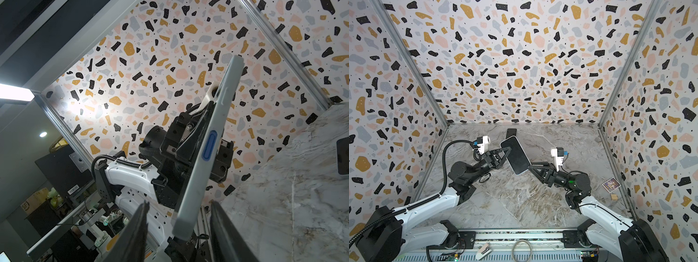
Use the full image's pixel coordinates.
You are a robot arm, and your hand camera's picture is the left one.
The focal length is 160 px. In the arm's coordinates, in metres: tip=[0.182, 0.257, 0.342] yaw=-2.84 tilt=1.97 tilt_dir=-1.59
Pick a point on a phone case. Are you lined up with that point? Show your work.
Phone case: at (197, 166)
Going straight down, the gripper lands at: (181, 215)
Gap right in the picture ~ 0.024 m
Gap up in the picture ~ 0.006 m
Picture right, in the arm's axes = (cos(yaw), sin(yaw)) = (cos(-2.84), sin(-2.84)) = (-0.955, -0.297)
Picture up, in the arm's axes = (-sin(yaw), cos(yaw)) = (0.297, -0.955)
Move = gap right * picture right + gap up * picture up = 0.024 * (-0.955, -0.297) + 0.006 * (0.297, -0.955) = (-0.021, -0.013) m
Goal = tip + move = (0.182, 0.257) + (-0.021, -0.013) = (0.161, 0.244) m
Distance to move = sqrt((-0.021)**2 + (-0.013)**2) = 0.025 m
Lined up (within 0.02 m)? 0.025 >= 0.02, so no
